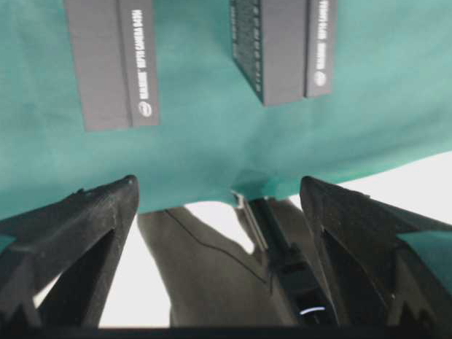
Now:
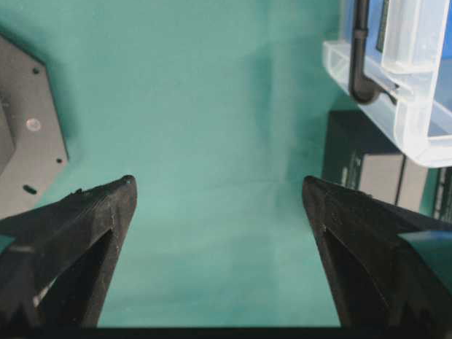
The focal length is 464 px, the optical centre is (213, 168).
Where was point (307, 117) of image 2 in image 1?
out of view
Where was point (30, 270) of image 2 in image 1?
on the gripper
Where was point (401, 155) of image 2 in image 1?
out of view
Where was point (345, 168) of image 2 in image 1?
out of view
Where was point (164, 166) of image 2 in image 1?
out of view
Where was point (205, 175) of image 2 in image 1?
out of view
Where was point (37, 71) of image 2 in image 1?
out of view
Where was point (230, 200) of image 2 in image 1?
out of view
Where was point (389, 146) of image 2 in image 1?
out of view
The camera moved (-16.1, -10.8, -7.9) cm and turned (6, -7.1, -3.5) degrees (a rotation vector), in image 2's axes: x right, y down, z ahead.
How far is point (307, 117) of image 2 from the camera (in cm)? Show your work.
In image 1: out of view, so can't triangulate
Depth: about 42.2 cm
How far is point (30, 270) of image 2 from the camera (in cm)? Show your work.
In image 1: it moves with the camera, so can't triangulate
Depth: about 9.4 cm
